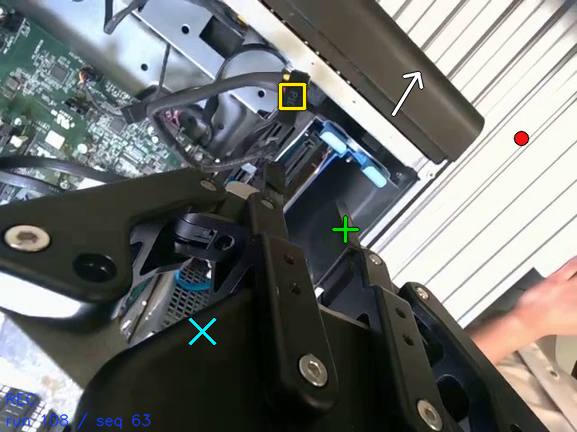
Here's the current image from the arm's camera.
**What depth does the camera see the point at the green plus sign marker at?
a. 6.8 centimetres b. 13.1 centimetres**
b.

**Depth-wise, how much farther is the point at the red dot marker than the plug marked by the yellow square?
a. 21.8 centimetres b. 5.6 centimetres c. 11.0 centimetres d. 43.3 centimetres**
a.

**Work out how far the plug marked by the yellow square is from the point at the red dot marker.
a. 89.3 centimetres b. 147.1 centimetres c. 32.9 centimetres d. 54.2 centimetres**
c.

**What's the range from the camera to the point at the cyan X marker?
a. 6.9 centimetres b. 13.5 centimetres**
a.

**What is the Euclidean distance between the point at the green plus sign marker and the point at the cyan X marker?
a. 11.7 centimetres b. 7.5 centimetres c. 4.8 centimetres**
b.

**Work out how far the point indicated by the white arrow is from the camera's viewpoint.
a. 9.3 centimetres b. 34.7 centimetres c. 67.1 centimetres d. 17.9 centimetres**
d.

